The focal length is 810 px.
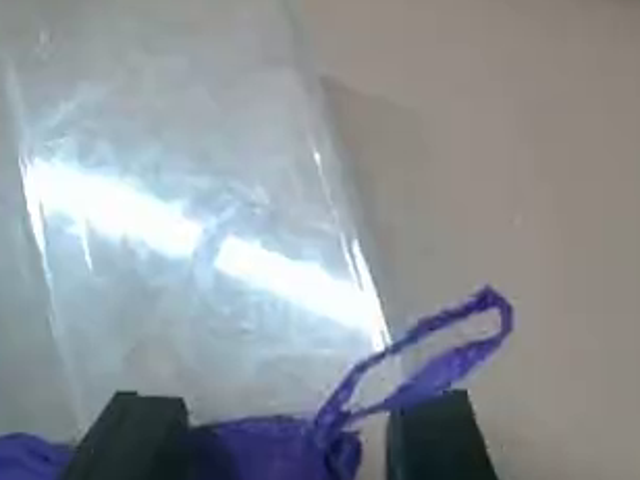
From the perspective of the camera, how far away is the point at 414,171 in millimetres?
340

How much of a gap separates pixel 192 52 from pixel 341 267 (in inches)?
2.58

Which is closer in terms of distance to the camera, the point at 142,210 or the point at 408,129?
the point at 142,210

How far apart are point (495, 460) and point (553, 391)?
0.04m

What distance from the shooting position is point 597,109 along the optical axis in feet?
1.11

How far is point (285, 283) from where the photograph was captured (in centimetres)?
18.9

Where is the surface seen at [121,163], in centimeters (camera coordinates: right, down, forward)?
(-4.8, -1.9, 19.7)

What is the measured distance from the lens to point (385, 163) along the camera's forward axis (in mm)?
342

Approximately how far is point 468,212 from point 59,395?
185 millimetres

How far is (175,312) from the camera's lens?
19.0cm

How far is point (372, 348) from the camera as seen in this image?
185 millimetres

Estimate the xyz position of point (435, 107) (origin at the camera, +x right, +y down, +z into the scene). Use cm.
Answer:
(5.0, -5.8, 34.4)

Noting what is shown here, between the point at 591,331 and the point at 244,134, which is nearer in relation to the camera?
the point at 244,134

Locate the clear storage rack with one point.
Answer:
(158,173)

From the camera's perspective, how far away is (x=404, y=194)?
1.111ft

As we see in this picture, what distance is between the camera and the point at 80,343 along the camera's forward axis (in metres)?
0.19

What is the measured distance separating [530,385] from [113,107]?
0.20 meters

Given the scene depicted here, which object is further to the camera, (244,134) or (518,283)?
(518,283)
